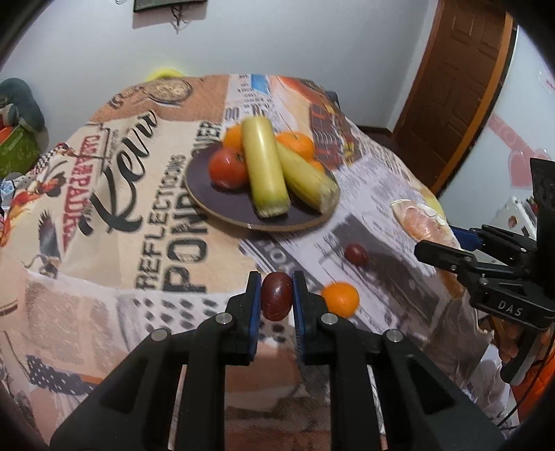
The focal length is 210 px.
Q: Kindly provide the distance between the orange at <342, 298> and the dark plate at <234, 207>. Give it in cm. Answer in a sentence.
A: The orange at <342, 298> and the dark plate at <234, 207> are 14.1 cm apart.
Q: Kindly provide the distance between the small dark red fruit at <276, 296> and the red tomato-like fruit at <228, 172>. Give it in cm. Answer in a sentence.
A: The small dark red fruit at <276, 296> and the red tomato-like fruit at <228, 172> are 15.8 cm apart.
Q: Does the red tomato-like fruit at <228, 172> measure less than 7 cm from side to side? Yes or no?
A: Yes
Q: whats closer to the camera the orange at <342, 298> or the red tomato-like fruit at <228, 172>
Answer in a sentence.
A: In this photo, of the orange at <342, 298> and the red tomato-like fruit at <228, 172>, the one closer to the camera is the orange.
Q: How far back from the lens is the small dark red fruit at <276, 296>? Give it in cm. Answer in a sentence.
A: The small dark red fruit at <276, 296> is at a depth of 10.7 cm.
